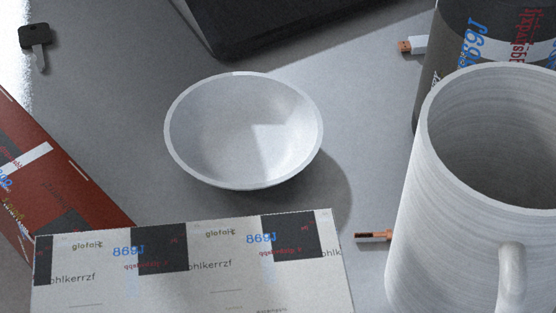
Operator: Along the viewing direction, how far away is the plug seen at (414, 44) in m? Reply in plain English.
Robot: The plug seen at (414, 44) sits 0.510 m from the camera.
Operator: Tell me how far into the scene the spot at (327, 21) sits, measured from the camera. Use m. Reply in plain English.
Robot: The camera is separated from the spot at (327, 21) by 0.526 m.
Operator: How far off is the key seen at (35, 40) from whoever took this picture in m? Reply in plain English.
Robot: From the lens, the key seen at (35, 40) is about 0.508 m away.
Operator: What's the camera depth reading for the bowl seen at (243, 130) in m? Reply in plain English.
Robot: In this image, the depth of the bowl seen at (243, 130) is roughly 0.462 m.
